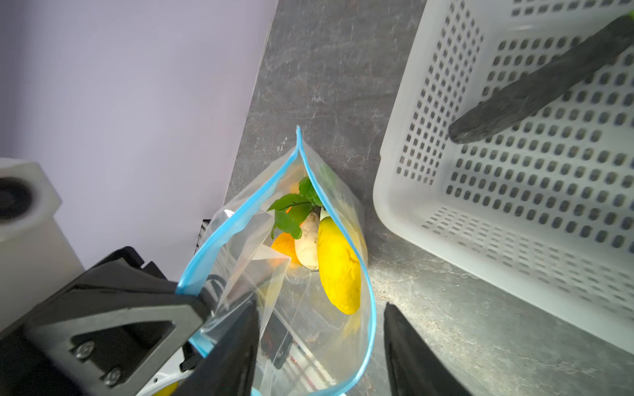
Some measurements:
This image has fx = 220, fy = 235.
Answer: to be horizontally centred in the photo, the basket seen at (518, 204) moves left.
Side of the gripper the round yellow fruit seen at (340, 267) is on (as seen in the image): right
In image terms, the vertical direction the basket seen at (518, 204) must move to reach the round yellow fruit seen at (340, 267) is down.
